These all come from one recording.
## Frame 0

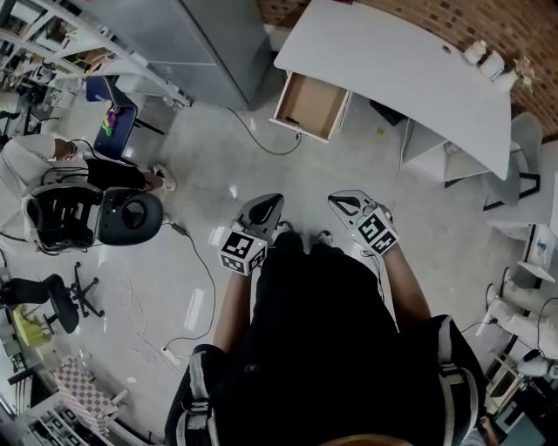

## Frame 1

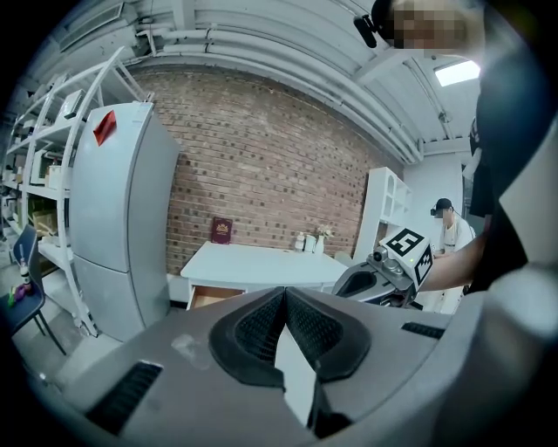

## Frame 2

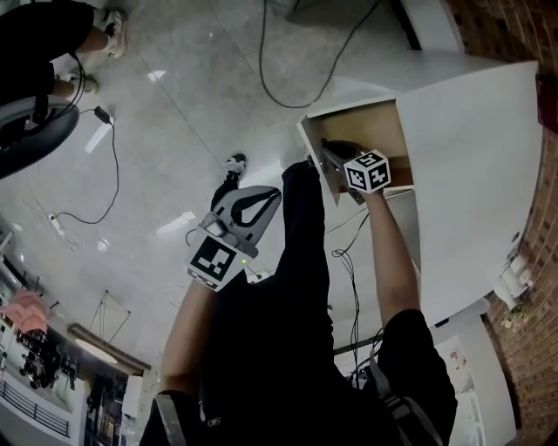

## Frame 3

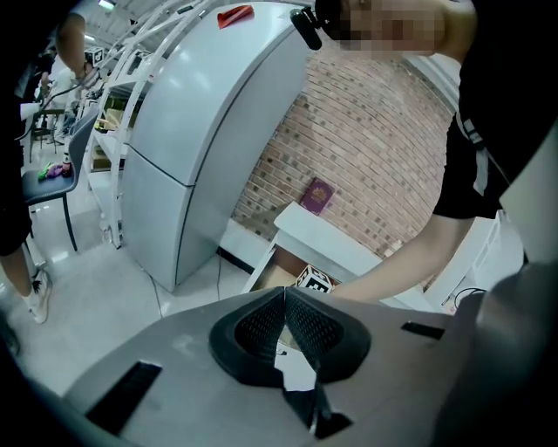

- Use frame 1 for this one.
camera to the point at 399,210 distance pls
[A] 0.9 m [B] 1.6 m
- B
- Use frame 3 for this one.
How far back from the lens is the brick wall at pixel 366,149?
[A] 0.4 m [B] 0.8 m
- B
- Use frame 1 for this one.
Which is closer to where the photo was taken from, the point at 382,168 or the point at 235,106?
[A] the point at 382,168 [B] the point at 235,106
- B
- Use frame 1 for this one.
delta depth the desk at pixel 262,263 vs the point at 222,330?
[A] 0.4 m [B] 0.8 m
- B
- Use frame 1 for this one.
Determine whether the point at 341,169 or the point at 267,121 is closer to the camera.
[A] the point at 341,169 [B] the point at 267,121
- B
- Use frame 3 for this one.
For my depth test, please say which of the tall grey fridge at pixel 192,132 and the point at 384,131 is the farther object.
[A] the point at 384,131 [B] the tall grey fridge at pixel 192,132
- A
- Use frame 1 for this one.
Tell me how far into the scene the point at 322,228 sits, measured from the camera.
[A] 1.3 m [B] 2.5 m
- A
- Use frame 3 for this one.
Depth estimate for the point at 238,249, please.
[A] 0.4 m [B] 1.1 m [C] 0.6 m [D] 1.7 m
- B
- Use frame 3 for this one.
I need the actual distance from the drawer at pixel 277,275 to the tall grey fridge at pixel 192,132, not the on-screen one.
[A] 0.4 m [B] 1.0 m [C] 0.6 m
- C
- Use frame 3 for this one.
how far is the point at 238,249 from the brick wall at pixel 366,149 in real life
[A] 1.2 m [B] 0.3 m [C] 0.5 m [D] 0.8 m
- A
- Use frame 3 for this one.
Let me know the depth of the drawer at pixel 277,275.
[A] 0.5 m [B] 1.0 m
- A
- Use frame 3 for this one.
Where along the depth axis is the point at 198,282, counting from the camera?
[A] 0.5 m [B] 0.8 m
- B
